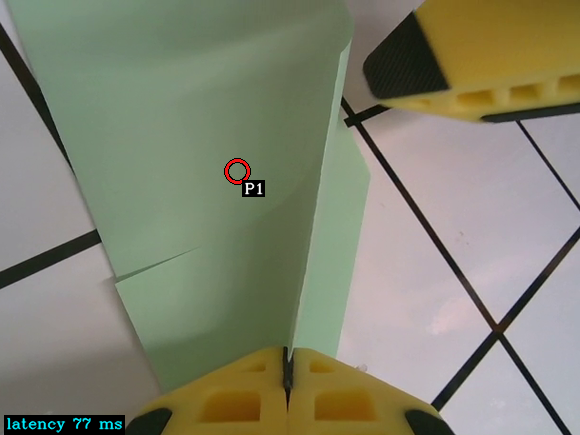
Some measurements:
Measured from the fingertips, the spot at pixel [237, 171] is 6.3 centimetres away.
